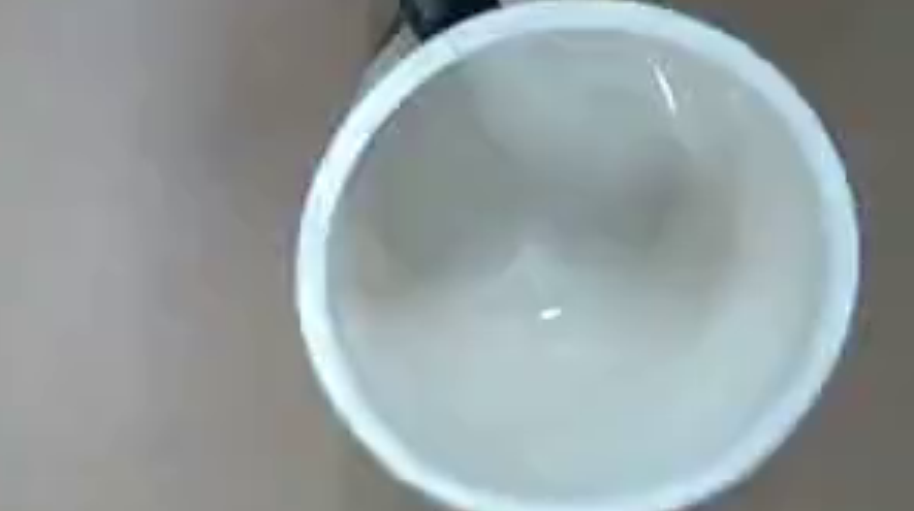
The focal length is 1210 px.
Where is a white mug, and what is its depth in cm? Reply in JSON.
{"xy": [577, 283], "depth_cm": 29.2}
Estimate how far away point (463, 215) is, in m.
0.289
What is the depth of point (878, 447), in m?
0.305
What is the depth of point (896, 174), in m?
0.288
